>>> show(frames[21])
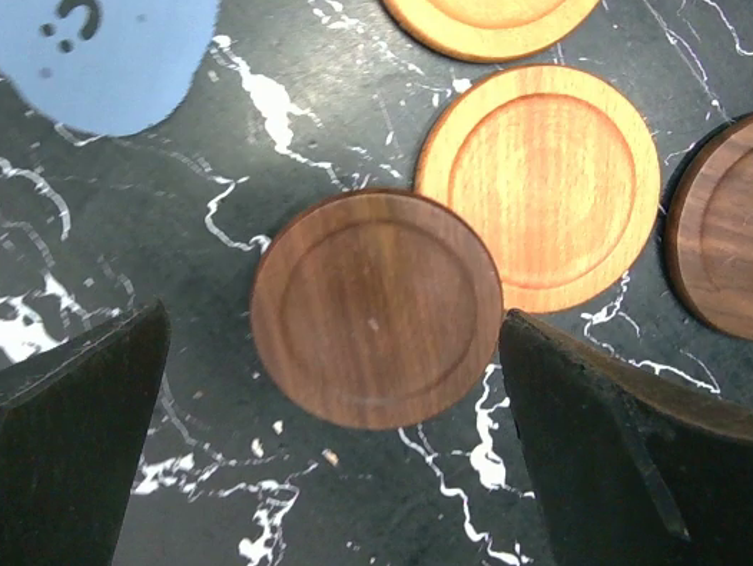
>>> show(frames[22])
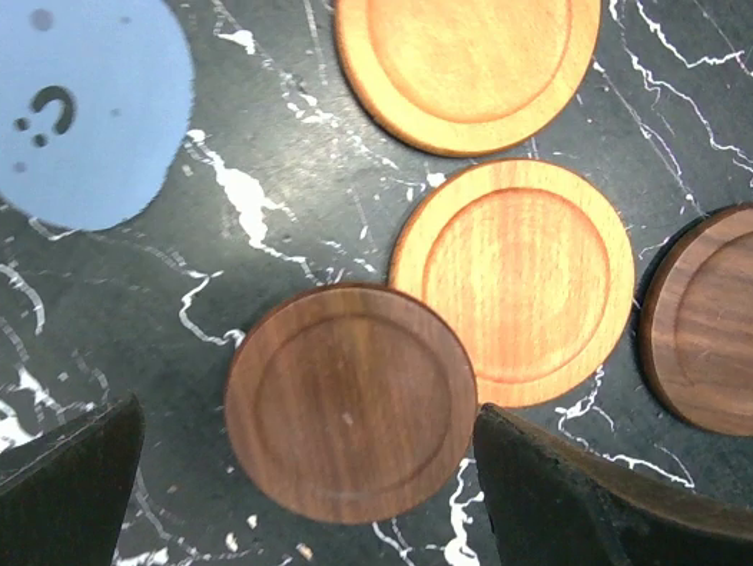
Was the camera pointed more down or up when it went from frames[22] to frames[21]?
down
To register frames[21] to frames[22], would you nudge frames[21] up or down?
down
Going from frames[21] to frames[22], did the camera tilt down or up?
up
